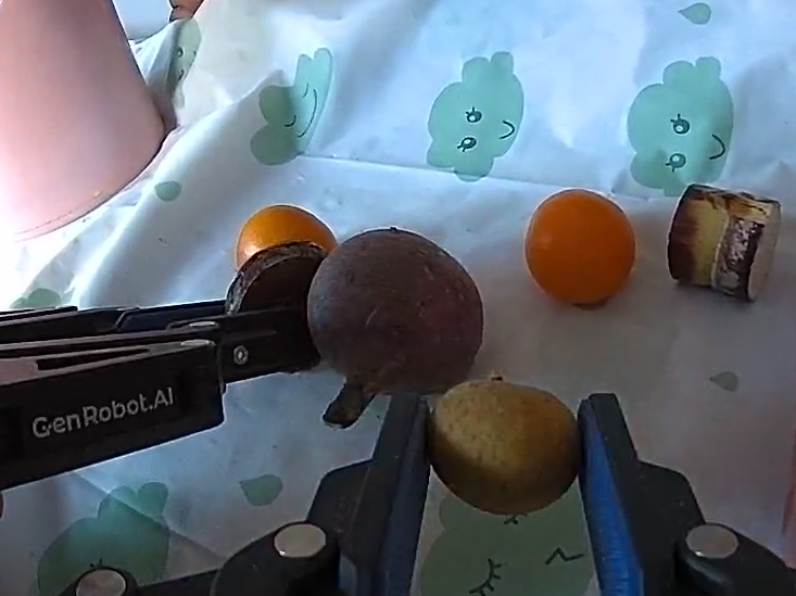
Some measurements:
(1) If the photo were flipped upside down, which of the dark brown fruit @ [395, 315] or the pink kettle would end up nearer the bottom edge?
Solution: the pink kettle
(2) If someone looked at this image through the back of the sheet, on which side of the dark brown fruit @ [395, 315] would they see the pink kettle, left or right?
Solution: right
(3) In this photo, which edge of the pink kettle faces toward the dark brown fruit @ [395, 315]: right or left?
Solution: right
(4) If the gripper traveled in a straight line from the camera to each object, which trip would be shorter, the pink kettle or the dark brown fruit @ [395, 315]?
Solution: the dark brown fruit
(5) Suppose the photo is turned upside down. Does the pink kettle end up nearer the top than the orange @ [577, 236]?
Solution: no
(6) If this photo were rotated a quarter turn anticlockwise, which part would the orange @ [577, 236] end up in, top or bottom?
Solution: top
